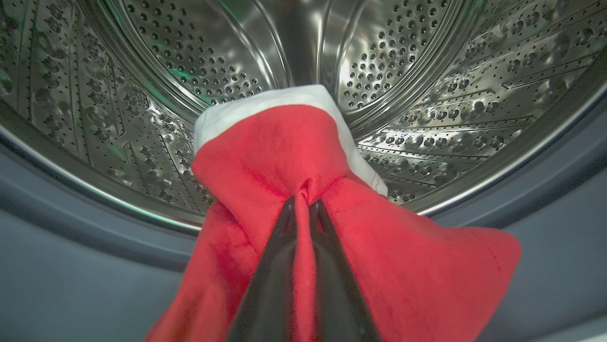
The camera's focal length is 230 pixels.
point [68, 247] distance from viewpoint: 12cm.
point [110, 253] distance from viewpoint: 13cm.
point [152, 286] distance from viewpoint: 13cm.
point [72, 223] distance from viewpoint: 13cm.
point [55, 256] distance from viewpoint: 11cm.
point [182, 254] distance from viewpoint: 16cm.
